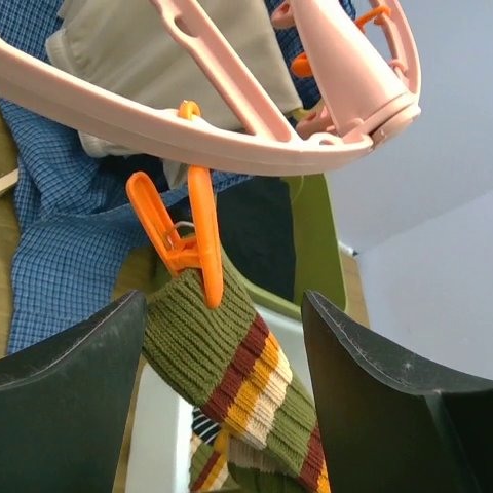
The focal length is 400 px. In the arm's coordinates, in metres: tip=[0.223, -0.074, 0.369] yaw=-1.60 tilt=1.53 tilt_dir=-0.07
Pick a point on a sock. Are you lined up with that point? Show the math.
Sock: pixel (217, 349)
Spot straight below the gripper: (205, 311)
Offset right in the picture: about 0.010 m
Offset up in the picture: about -0.011 m
Picture right, in the arm's axes = (cos(yaw), sin(yaw)) = (cos(-1.60), sin(-1.60)) = (-0.029, -1.000)
Picture up, in the arm's axes = (-sin(yaw), cos(yaw)) = (1.000, -0.029)
Move = offset right * picture right + offset up * picture up = 0.010 * (-0.029, -1.000) + (-0.011) * (1.000, -0.029) = (-0.011, -0.010) m
Goal = tip + move = (0.223, -0.074) + (-0.011, -0.010) = (0.212, -0.084) m
Length of the move = sqrt((-0.011)^2 + (-0.010)^2) = 0.015 m
Lined up (within 0.02 m)? 0.015 < 0.02, so yes
